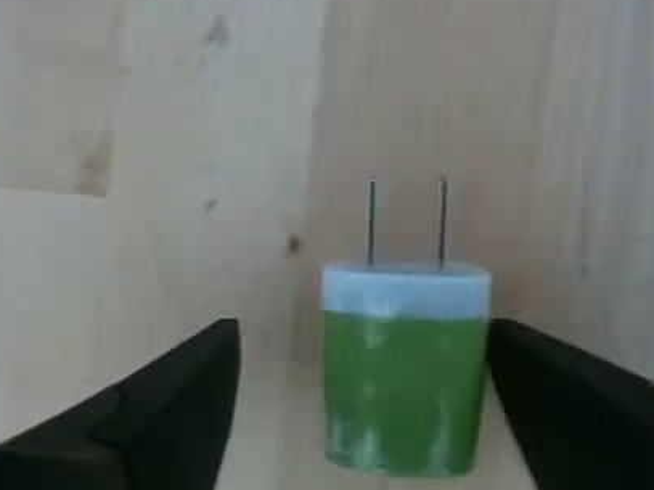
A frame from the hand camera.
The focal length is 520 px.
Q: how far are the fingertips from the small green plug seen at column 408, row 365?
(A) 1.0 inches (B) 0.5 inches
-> (A) 1.0 inches
